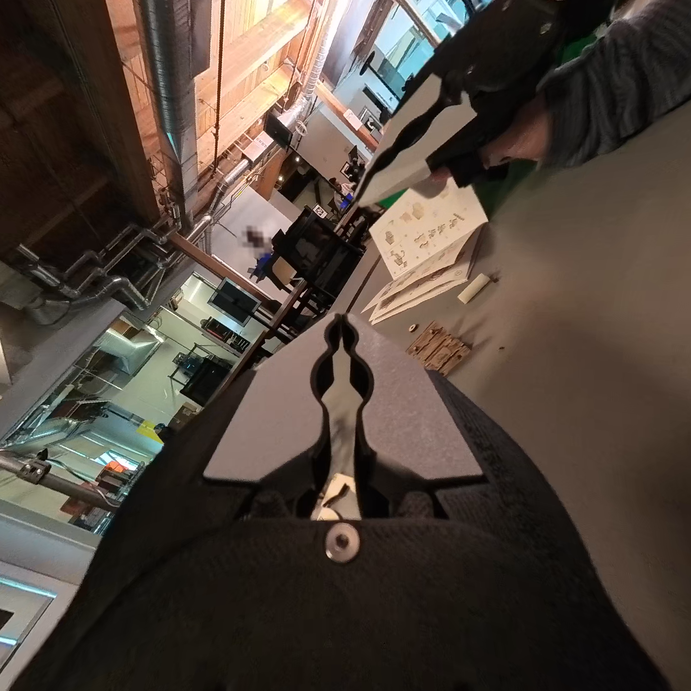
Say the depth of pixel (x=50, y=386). 386 centimetres.
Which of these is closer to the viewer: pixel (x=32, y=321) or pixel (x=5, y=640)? Pixel (x=5, y=640).
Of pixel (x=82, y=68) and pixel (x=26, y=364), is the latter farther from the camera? Yes.
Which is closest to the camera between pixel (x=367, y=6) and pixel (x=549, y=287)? Pixel (x=549, y=287).
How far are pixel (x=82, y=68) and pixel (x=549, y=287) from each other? 388 centimetres.
